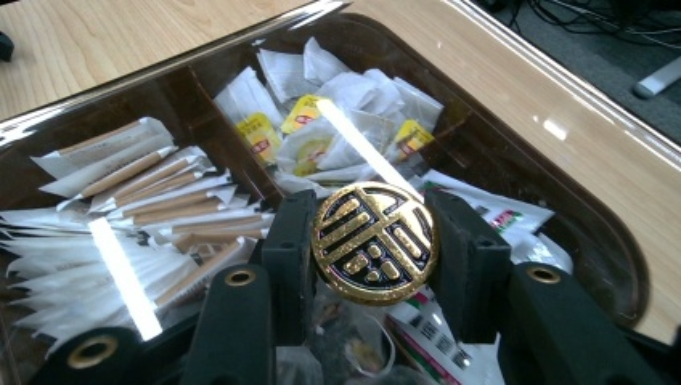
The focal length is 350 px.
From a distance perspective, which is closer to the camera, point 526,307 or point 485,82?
point 526,307

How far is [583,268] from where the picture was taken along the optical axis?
0.20 metres

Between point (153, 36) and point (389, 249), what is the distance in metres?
0.33

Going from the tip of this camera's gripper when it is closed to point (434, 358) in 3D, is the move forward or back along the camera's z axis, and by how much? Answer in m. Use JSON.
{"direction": "forward", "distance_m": 0.048}

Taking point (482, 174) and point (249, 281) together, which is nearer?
point (249, 281)

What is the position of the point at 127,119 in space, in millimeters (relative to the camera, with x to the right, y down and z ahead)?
(-130, -45, 212)

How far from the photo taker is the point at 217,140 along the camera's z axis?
25.2 centimetres

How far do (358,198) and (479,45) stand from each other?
31.1 centimetres

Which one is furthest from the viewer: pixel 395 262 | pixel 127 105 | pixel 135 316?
pixel 127 105

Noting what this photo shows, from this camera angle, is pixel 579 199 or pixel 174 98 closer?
pixel 579 199

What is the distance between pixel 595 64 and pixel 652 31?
1.209 feet

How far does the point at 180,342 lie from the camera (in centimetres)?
6.4

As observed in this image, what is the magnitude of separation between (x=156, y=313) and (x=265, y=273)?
0.360 ft

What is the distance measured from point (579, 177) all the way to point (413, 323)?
190 mm

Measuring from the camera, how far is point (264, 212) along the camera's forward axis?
7.04 inches

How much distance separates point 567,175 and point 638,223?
0.11 meters

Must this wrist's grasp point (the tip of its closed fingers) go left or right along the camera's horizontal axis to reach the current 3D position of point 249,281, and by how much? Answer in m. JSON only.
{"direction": "left", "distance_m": 0.026}

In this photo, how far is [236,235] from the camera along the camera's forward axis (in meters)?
0.17

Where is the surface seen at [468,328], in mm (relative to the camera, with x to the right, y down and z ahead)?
(28, 29, 75)

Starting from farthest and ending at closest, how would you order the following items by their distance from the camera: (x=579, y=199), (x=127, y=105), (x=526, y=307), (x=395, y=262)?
(x=127, y=105) > (x=579, y=199) > (x=395, y=262) > (x=526, y=307)

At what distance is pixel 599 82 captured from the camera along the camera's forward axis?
1.28 meters

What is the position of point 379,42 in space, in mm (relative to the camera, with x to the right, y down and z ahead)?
(28, -105, 245)

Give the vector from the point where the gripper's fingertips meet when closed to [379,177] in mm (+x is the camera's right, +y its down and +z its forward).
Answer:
(13, -15, 81)

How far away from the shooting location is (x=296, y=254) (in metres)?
0.07

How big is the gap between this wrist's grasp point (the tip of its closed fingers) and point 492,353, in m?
0.10

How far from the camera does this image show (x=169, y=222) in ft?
0.56

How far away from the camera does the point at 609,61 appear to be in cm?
134.7
